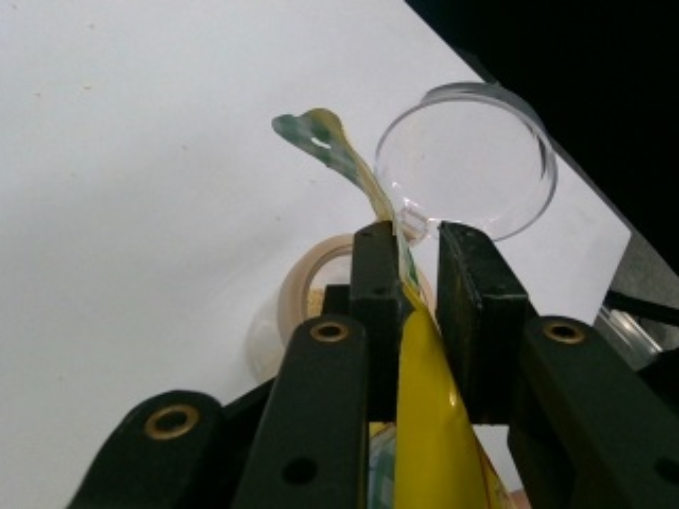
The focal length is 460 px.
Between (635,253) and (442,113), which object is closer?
(442,113)

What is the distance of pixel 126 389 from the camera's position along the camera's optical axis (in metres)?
0.254

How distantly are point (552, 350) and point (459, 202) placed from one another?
0.158 metres

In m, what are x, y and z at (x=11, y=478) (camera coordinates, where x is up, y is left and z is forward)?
(-0.104, 0.152, 0.224)

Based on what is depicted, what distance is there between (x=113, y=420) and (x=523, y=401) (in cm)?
23.4

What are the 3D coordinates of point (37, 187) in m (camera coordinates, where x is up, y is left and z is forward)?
(0.038, 0.173, 0.276)

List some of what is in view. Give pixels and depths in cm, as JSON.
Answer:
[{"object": "jar", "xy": [308, 283], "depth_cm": 21.5}, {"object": "lid", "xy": [467, 160], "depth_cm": 20.4}]

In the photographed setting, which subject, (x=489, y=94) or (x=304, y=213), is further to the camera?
(x=304, y=213)

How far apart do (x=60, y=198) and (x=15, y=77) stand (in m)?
0.086

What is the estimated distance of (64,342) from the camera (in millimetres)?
252

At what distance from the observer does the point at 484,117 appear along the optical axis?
18.4 cm

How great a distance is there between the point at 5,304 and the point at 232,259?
119 millimetres

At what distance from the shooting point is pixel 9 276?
254mm

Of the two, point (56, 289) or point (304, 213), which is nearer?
point (56, 289)

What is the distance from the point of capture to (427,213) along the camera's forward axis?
226 millimetres

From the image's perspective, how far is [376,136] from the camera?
387mm

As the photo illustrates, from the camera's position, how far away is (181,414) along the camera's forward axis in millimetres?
63

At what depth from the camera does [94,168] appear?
11.47 inches
